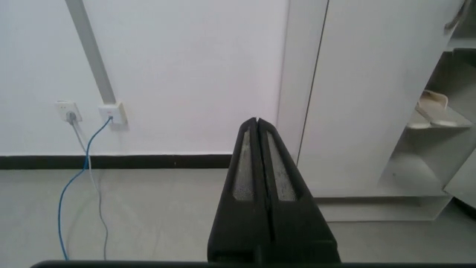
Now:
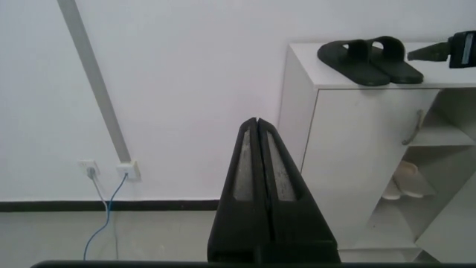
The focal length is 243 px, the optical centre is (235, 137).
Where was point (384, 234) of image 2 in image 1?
[408, 183]
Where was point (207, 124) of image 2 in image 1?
[201, 51]
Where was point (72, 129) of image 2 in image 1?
[47, 57]
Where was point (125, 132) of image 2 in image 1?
[107, 61]
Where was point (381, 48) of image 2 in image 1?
out of view
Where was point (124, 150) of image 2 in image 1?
[108, 88]
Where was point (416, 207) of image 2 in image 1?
[445, 146]
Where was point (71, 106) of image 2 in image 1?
[44, 26]
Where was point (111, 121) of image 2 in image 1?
[91, 45]
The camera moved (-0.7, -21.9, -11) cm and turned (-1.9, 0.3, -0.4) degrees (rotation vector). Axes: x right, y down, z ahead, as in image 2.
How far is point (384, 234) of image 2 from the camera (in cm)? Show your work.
Match in image 1: (408, 183)
Lens distortion: too large to triangulate
Depth by eye ≈ 81.8 cm
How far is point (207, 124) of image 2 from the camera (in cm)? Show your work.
Match in image 1: (201, 51)
Lens distortion: small
Corrected for the turn = (201, 51) rotated by (1.9, -0.3, 0.4) degrees = (200, 42)
Shift in y = 42 - 124 = -82 px
Pixels from centre = 42 - 137 = -95 px
Depth = (focal length · move down - pixels from centre · move ahead) / shift = (243 · (-21.9) - (-95) · (-11)) / (-82) = (-5321.7 - 1045) / (-82) = -6366.7 / (-82) = 77.6 cm
